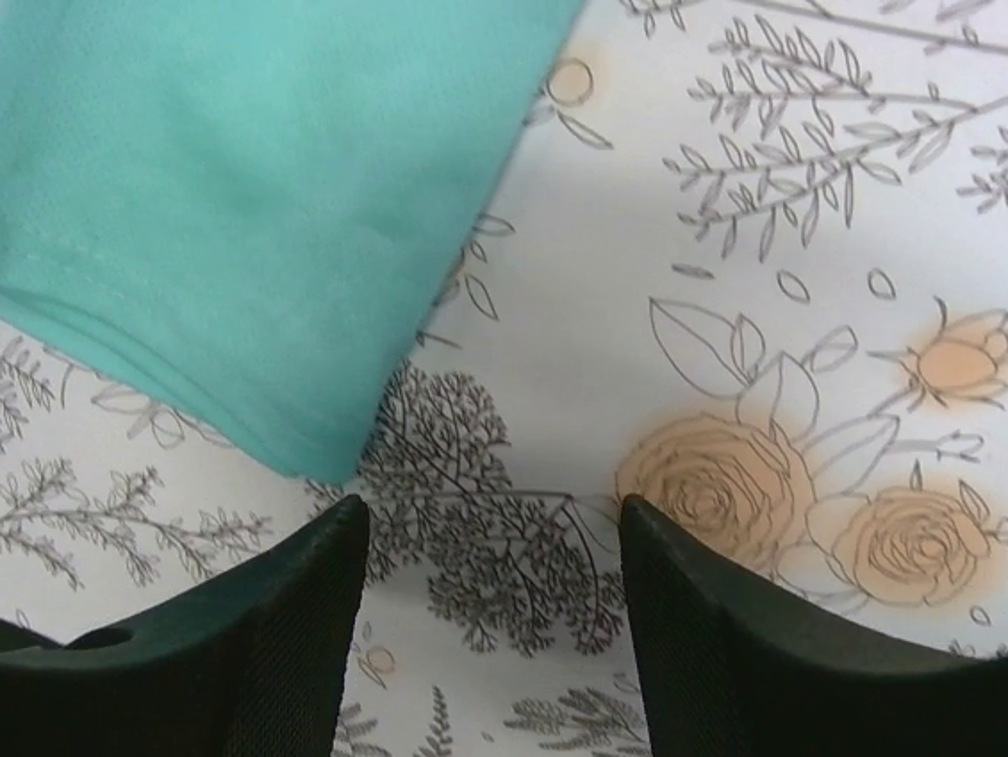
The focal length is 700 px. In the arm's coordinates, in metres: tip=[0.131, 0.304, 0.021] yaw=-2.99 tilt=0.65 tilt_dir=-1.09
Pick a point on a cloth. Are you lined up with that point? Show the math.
Cloth: pixel (218, 190)
Going straight down, the gripper lands at: (502, 497)
Gap right in the image ≈ -0.062 m
Gap up in the image ≈ 0.066 m
Image right, in the arm's axes = (cos(yaw), sin(yaw)) = (cos(-2.99), sin(-2.99)) = (-0.989, -0.151)
Image up, in the arm's axes = (-sin(yaw), cos(yaw)) = (0.151, -0.989)
Move = gap right · image right + gap up · image up = -0.062 · (-0.989, -0.151) + 0.066 · (0.151, -0.989) = (0.071, -0.056) m
Target = tip + move = (0.131, 0.304) + (0.071, -0.056) = (0.202, 0.248) m
Length of the move = √(0.071² + (-0.056)²) = 0.090 m
Lined up (within 0.02 m)? 0.090 ≥ 0.02, so no
